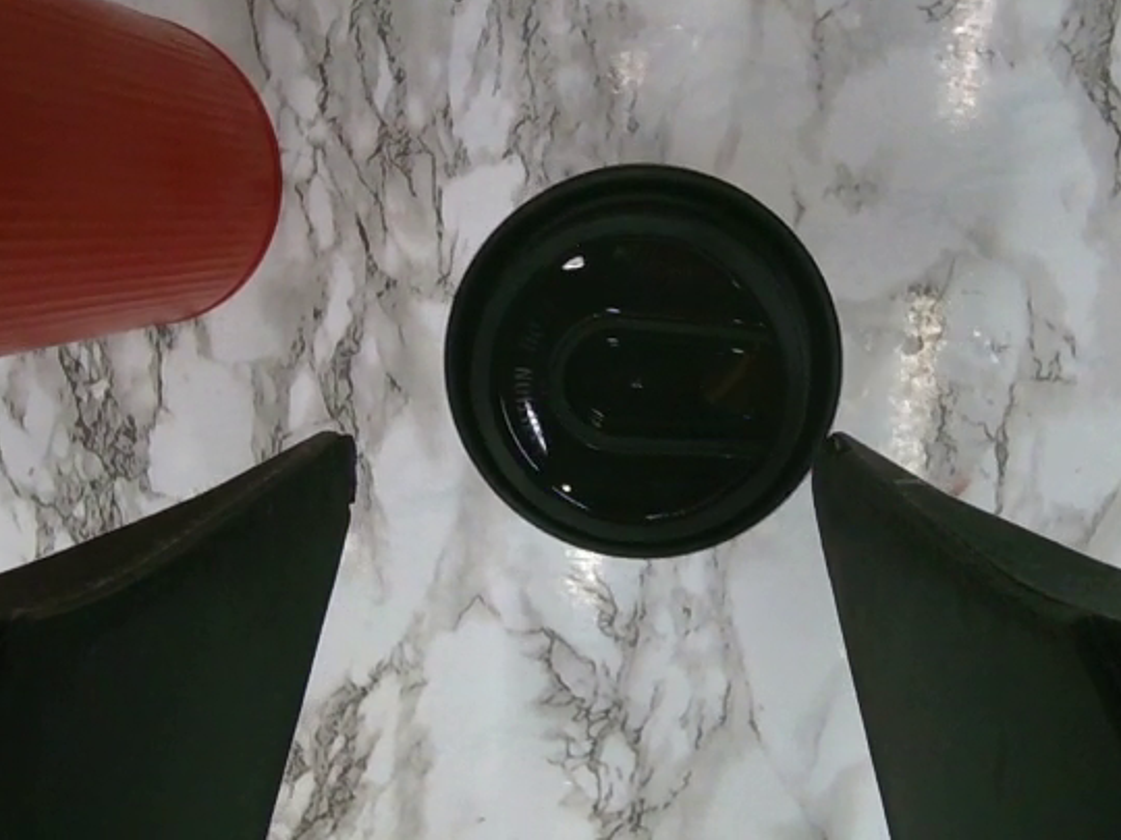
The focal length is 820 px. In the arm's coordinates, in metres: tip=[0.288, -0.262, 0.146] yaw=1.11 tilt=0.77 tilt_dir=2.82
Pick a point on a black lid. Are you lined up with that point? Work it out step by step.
Black lid: pixel (644, 343)
Spot straight below the gripper: (599, 428)
Offset right in the picture ~ 0.010 m
Offset up in the picture ~ 0.018 m
Picture right, in the arm's axes = (cos(yaw), sin(yaw)) = (cos(1.11), sin(1.11)) = (0.445, 0.896)
Picture up, in the arm's axes = (-sin(yaw), cos(yaw)) = (-0.896, 0.445)
Move = offset right * picture right + offset up * picture up = 0.010 * (0.445, 0.896) + 0.018 * (-0.896, 0.445) = (-0.012, 0.017) m
Target = tip + move = (0.288, -0.262) + (-0.012, 0.017) = (0.276, -0.245) m
Distance to move = sqrt((-0.012)**2 + 0.017**2) = 0.021 m
Lined up (within 0.02 m)? 0.021 >= 0.02, so no
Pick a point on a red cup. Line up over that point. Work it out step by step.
Red cup: pixel (115, 175)
Spot straight below the gripper: (599, 428)
Offset right in the picture ~ -0.125 m
Offset up in the picture ~ 0.056 m
Picture right, in the arm's axes = (cos(yaw), sin(yaw)) = (cos(1.11), sin(1.11)) = (0.445, 0.896)
Picture up, in the arm's axes = (-sin(yaw), cos(yaw)) = (-0.896, 0.445)
Move = offset right * picture right + offset up * picture up = -0.125 * (0.445, 0.896) + 0.056 * (-0.896, 0.445) = (-0.106, -0.087) m
Target = tip + move = (0.288, -0.262) + (-0.106, -0.087) = (0.182, -0.349) m
Distance to move = sqrt((-0.106)**2 + (-0.087)**2) = 0.137 m
Lined up before the move (within 0.02 m)? 0.137 >= 0.02, so no
